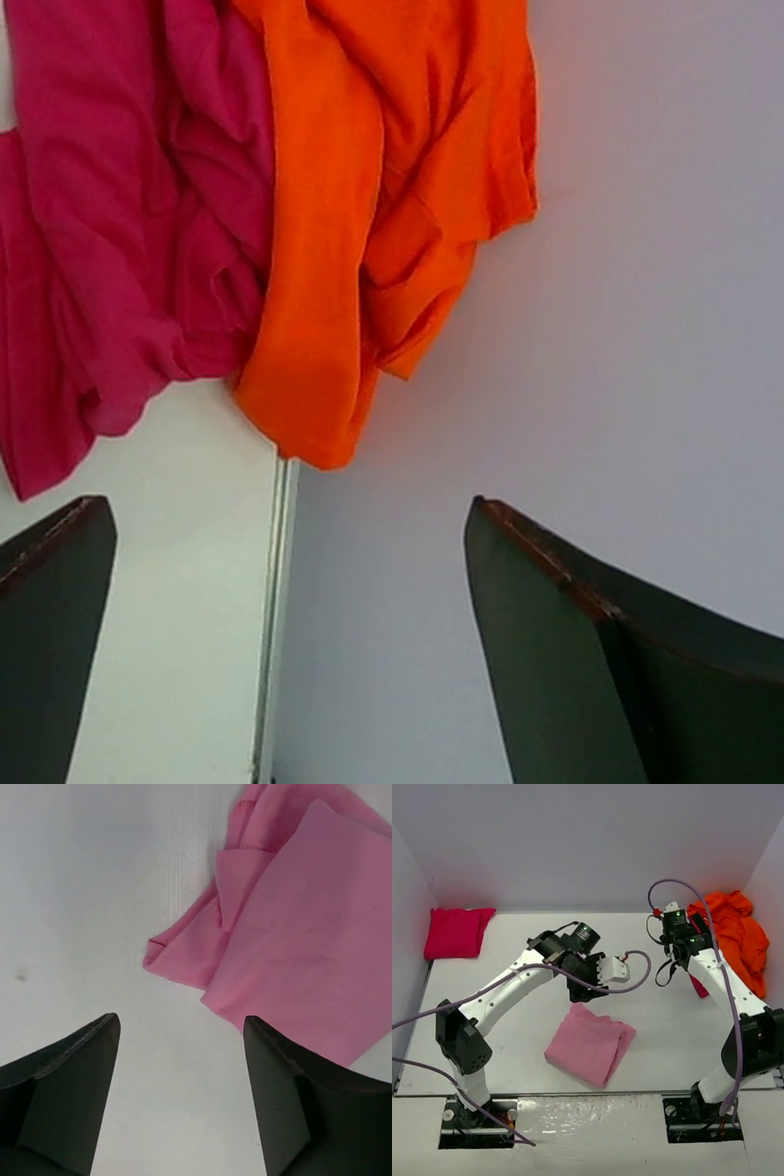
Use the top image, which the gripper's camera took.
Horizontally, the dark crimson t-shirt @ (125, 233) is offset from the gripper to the left.
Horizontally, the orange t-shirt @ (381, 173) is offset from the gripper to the right.
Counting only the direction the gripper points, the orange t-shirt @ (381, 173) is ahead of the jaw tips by 24.8 cm.
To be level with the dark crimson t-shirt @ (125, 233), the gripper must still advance 18.9 cm.
